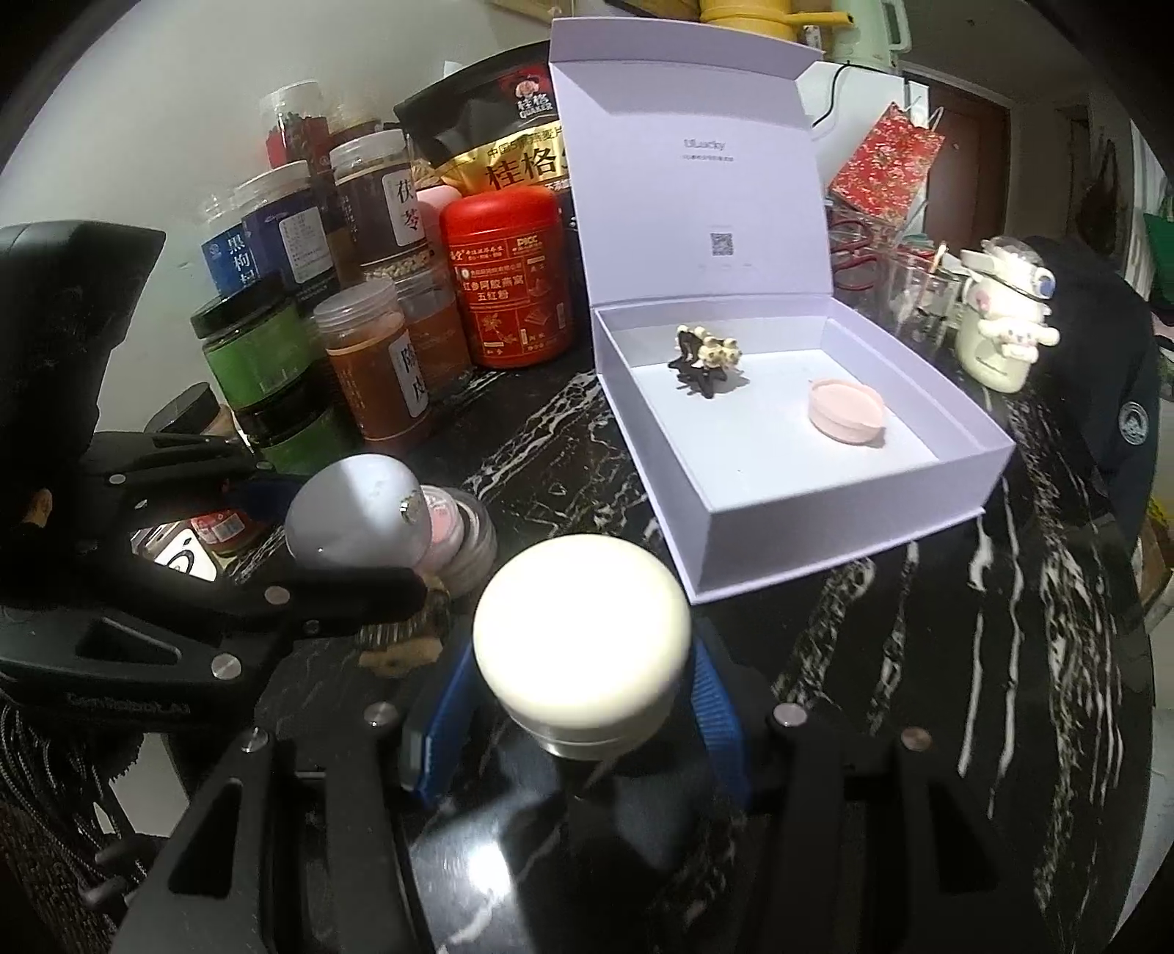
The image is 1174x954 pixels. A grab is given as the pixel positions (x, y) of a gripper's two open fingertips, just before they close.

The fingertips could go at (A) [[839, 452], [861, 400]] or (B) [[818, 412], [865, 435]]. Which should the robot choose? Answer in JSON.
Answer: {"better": "A", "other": "too_narrow"}

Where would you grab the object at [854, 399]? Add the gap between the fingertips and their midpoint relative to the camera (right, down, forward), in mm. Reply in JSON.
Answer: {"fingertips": [[792, 402], [891, 438]], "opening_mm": 80, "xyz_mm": [188, -63, 283]}

